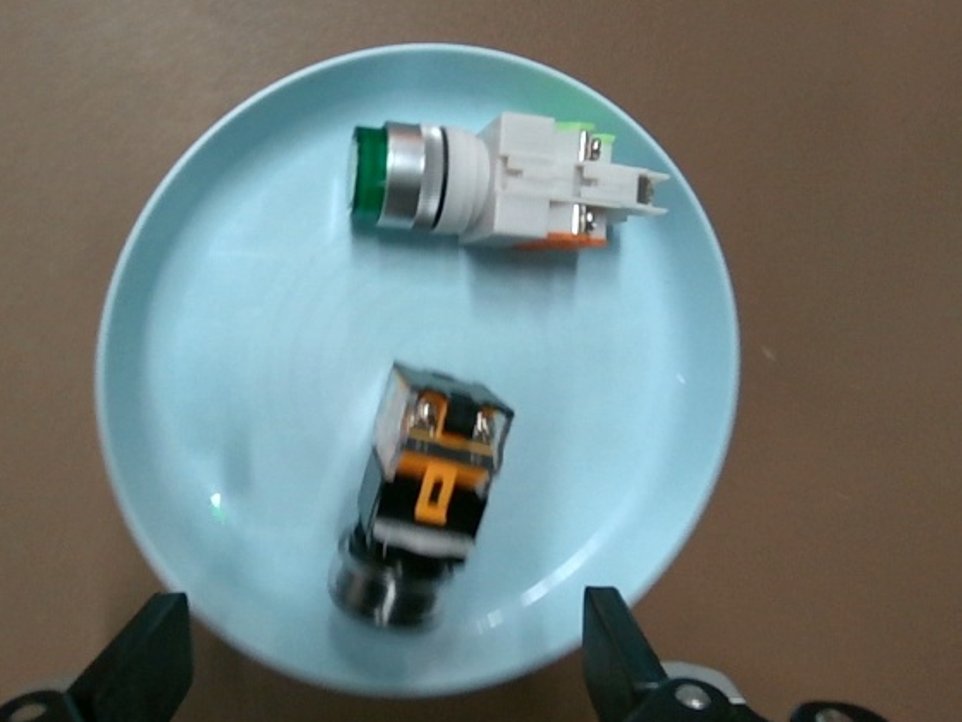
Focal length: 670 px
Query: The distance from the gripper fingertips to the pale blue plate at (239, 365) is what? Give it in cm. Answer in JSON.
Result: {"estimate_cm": 7.8}
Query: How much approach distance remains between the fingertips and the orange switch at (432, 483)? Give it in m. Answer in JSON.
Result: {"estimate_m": 0.009}
